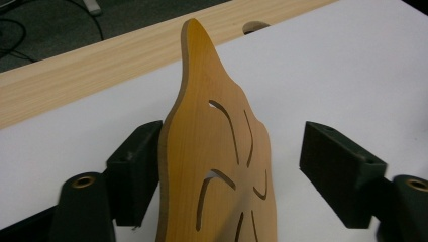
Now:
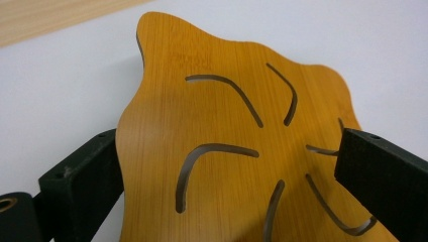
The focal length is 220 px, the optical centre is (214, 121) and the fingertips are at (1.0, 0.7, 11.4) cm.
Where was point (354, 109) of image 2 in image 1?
[271, 165]
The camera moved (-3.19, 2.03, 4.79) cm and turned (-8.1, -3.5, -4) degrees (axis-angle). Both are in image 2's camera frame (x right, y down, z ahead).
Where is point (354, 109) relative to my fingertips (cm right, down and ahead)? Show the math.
Same point in image 1: (271, 165)
Lens distortion: small
Corrected for the turn = (271, 165) rotated by (8.1, 3.5, 4) degrees = (282, 138)
Parallax in x = 282 - 354 = -72 px
Pixels from centre = 282 - 214 = 68 px
Depth = (focal length * move right - pixels from centre * move ahead) / parallax = (220 * (-3.19) - 68 * 4.79) / (-72) = (-701.8 - 325.72) / (-72) = -1027.52 / (-72) = 14.3 cm
Right of the camera = (x - centre x) * depth / focal length = (354 - 214) * 14.3 / 220 = 9.1 cm
Down from the camera = (y - centre y) * depth / focal length = (109 - 121) * 14.3 / 220 = -0.8 cm
Offset = (right, down, depth) - fingertips = (9.1, -0.8, 14.3) - (1.0, 0.7, 11.4) = (8.1, -1.5, 2.9) cm
Between the fingers? no
